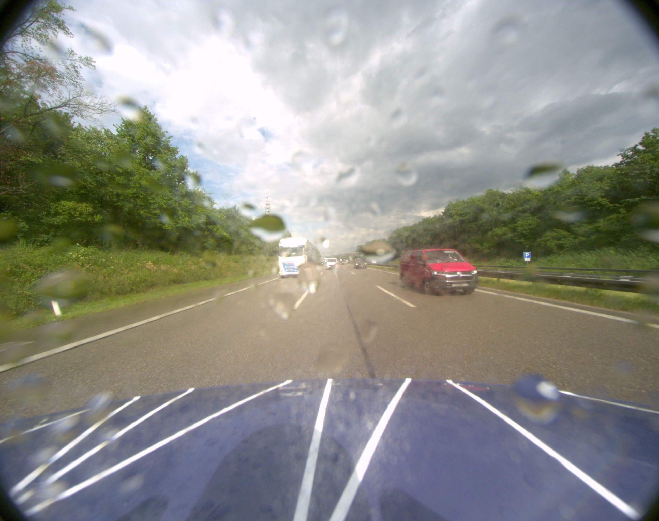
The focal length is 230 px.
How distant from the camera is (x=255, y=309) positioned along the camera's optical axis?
8175mm

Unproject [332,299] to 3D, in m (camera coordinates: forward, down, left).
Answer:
(9.95, 1.54, -0.06)

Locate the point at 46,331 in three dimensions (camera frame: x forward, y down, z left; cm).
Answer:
(639, 188, 785)

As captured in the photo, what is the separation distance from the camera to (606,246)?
29.5 metres

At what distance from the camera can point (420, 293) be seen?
1059cm

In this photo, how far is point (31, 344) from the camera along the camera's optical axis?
5268 millimetres

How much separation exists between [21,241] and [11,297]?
25.5 ft

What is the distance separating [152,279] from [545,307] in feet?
65.5

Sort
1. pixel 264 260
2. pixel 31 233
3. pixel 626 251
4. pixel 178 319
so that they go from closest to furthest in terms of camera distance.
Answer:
pixel 178 319
pixel 31 233
pixel 626 251
pixel 264 260

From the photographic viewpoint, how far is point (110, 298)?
11.7 meters

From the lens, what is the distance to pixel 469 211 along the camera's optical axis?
5698 cm

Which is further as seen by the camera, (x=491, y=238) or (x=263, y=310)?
(x=491, y=238)

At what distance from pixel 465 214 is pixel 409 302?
6016cm

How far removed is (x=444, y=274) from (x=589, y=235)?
136 ft

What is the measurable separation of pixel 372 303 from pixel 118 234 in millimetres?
20675

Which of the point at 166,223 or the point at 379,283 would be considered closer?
the point at 379,283

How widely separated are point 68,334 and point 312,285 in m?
11.0

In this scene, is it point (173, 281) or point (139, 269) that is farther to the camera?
point (173, 281)

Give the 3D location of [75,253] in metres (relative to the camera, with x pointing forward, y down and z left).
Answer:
(13.08, -0.56, 14.45)

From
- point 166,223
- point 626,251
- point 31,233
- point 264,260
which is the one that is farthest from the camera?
point 264,260

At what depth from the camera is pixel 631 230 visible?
90.4 feet

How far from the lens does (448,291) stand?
10494 mm

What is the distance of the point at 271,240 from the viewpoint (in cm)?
6512
